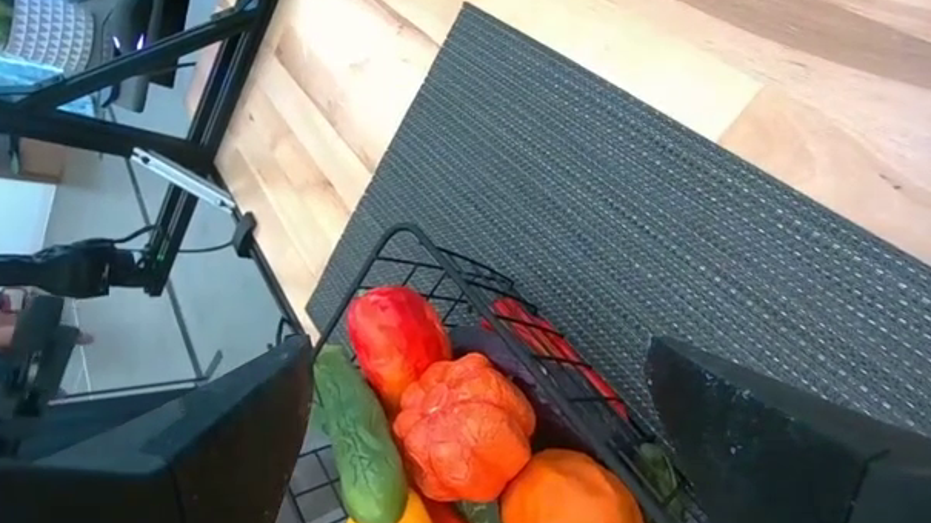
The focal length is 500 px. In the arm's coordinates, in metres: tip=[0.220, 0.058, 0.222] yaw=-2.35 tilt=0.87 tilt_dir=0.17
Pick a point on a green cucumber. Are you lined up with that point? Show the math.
Green cucumber: at (354, 419)
Spot straight below the gripper: (748, 333)
Gap right in the picture ≈ -0.162 m
Gap up in the picture ≈ -0.048 m
Picture right, in the arm's axes = (cos(yaw), sin(yaw)) = (cos(-2.35), sin(-2.35)) = (-0.703, -0.711)
Picture up, in the arm's axes = (-sin(yaw), cos(yaw)) = (0.711, -0.703)
Move = gap right × picture right + gap up × picture up = -0.162 × (-0.703, -0.711) + (-0.048) × (0.711, -0.703) = (0.080, 0.149) m
Goal = tip + move = (0.220, 0.058) + (0.080, 0.149) = (0.300, 0.207) m
Distance to move = √(0.080² + 0.149²) = 0.169 m
Lined up (within 0.02 m)? 0.169 ≥ 0.02, so no
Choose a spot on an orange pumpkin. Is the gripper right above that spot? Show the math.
Orange pumpkin: at (463, 425)
Spot straight below the gripper: (748, 333)
Gap right in the picture ≈ -0.104 m
Gap up in the picture ≈ -0.046 m
Picture right, in the arm's axes = (cos(yaw), sin(yaw)) = (cos(-2.35), sin(-2.35)) = (-0.703, -0.711)
Picture up, in the arm's axes = (-sin(yaw), cos(yaw)) = (0.711, -0.703)
Move = gap right × picture right + gap up × picture up = -0.104 × (-0.703, -0.711) + (-0.046) × (0.711, -0.703) = (0.040, 0.106) m
Goal = tip + move = (0.220, 0.058) + (0.040, 0.106) = (0.260, 0.164) m
Distance to move = √(0.040² + 0.106²) = 0.113 m
Lined up (within 0.02 m)? 0.113 ≥ 0.02, so no
